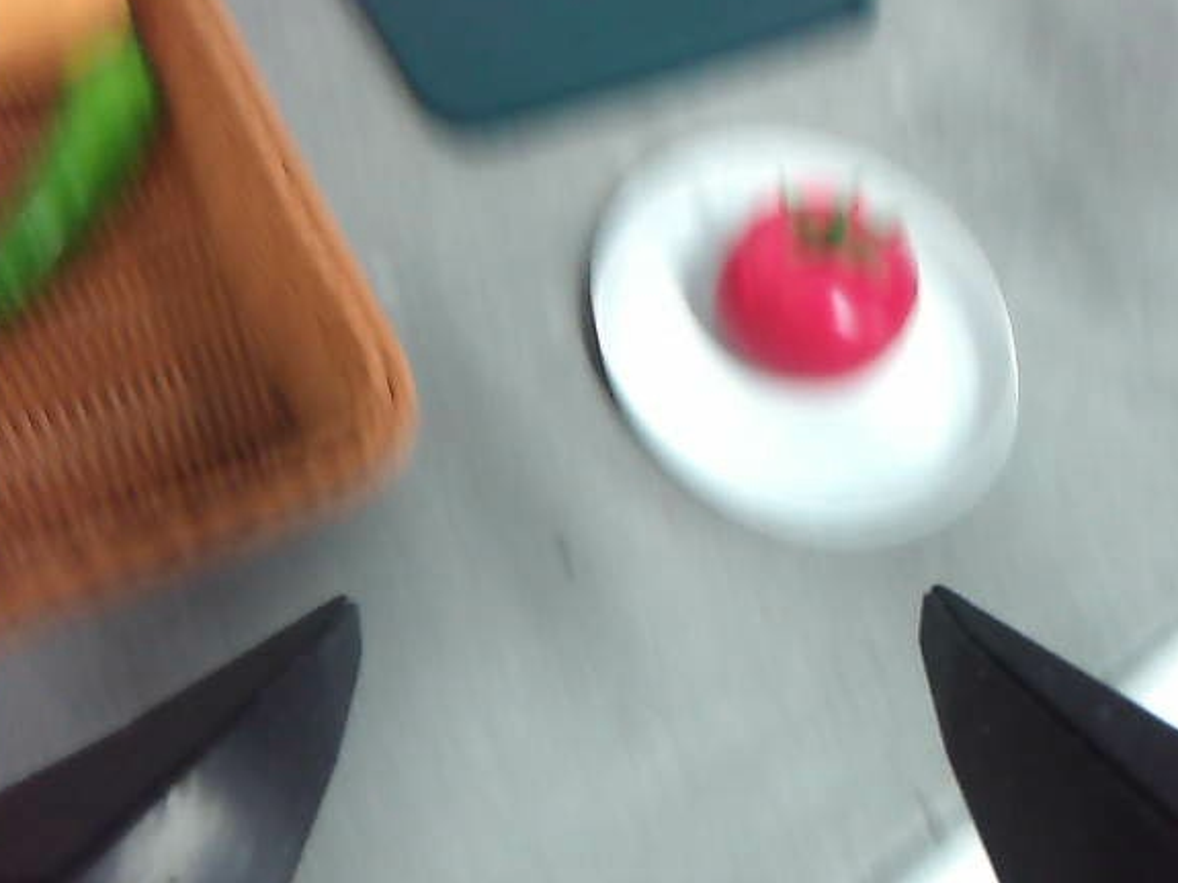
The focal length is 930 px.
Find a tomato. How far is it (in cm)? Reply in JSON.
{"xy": [816, 285], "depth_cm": 35.5}
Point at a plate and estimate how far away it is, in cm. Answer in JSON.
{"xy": [875, 466], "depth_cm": 38.3}
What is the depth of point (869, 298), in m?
0.359
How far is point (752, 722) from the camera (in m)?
0.331
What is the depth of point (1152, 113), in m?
0.526
